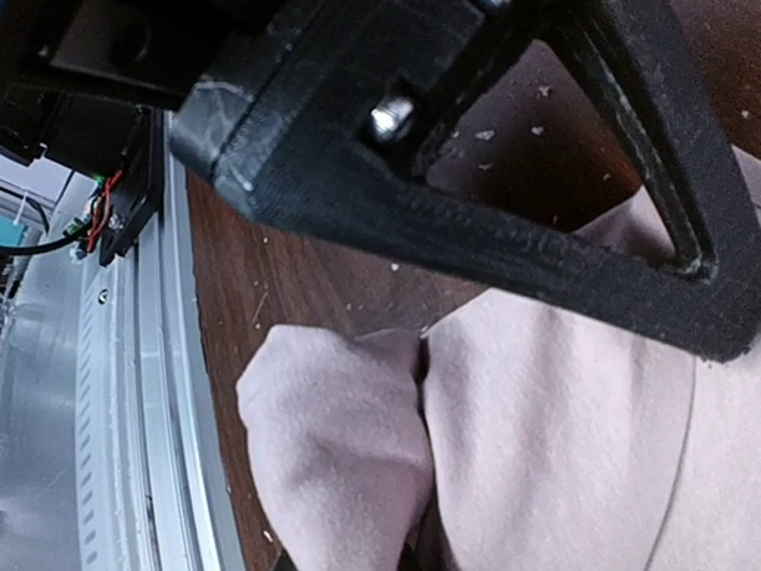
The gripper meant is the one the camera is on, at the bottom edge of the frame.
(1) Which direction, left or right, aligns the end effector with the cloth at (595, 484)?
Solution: right
